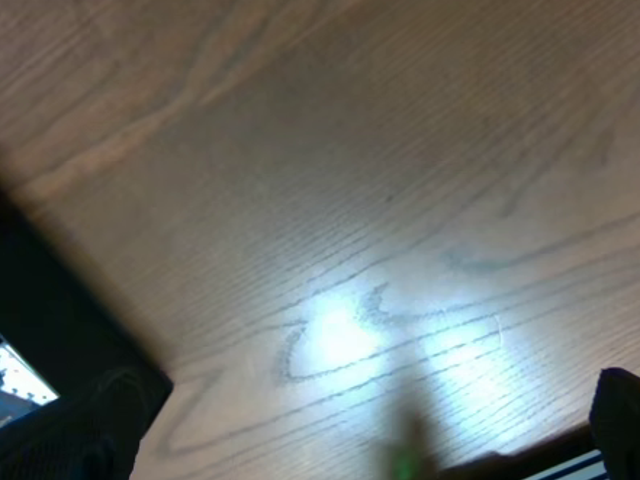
point <349, 450> distance from viewpoint: 418 mm
range to point <154, 298>: 393 mm
d(point <154, 298>, point <613, 344>): 369 mm
point <479, 9> depth from viewpoint: 293 mm
sensor-to-point <613, 344> distance: 354 mm
